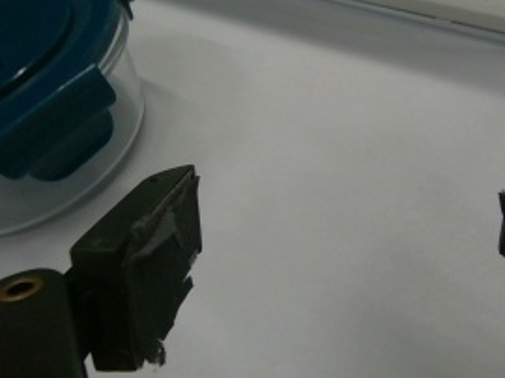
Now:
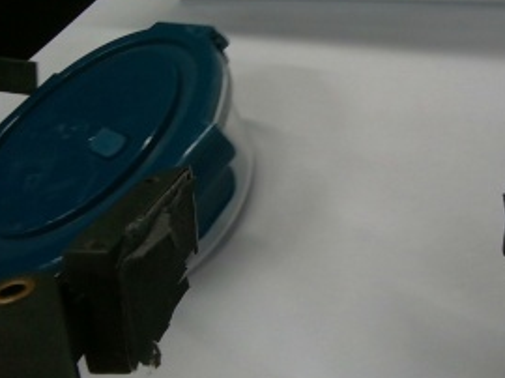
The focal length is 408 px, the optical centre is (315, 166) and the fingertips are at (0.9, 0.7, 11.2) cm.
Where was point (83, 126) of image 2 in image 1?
out of view
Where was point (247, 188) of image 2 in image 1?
[132, 140]
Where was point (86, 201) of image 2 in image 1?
out of view
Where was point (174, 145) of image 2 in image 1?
[50, 79]
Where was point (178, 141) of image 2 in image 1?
[55, 76]
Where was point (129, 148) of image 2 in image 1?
[0, 75]
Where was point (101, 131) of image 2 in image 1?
out of view
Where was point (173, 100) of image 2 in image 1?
[59, 37]
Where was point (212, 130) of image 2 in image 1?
[93, 70]
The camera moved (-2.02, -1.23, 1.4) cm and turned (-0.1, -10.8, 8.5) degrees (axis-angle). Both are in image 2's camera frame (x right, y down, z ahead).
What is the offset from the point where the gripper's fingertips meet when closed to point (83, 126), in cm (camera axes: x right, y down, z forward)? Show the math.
Same point in image 1: out of view, so can't triangulate
Estimated depth ≈ 18.9 cm
Right of the camera = (x - centre x) · depth / focal length = (83 - 315) · 18.9 / 408 = -10.7 cm
Down from the camera = (y - centre y) · depth / focal length = (126 - 166) · 18.9 / 408 = -1.9 cm
Offset = (right, down, depth) - fingertips = (-10.7, -1.9, 18.9) - (0.9, 0.7, 11.2) = (-11.6, -2.6, 7.7) cm
Would the fingertips close on that exact spot? no
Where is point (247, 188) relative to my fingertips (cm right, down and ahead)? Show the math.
Same point in image 1: (132, 140)
Lens distortion: small
Corrected for the turn = (132, 140) rotated by (0.1, 10.8, -8.5) degrees = (216, 161)
Shift in x = 216 - 247 = -31 px
Pixels from centre = 216 - 315 = -99 px
Depth = (focal length · move right - pixels from centre · move ahead) / shift = (408 · (-2.02) - (-99) · 1.4) / (-31) = (-824.16 - (-138.6)) / (-31) = -685.56 / (-31) = 22.1 cm
Right of the camera = (x - centre x) · depth / focal length = (247 - 315) · 22.1 / 408 = -3.7 cm
Down from the camera = (y - centre y) · depth / focal length = (188 - 166) · 22.1 / 408 = 1.2 cm
Offset = (right, down, depth) - fingertips = (-3.7, 1.2, 22.1) - (0.9, 0.7, 11.2) = (-4.6, 0.5, 10.9) cm
Would the fingertips close on that exact spot? no
